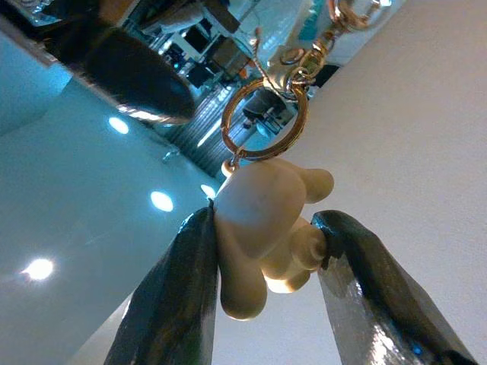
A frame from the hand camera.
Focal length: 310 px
Q1. Would a 0.69 inches slot accommodate the cream charm at [262, 229] widthwise?
A1. no

Q2. Give me the range from the camera to the cream charm at [262, 229].
A2. 3 inches

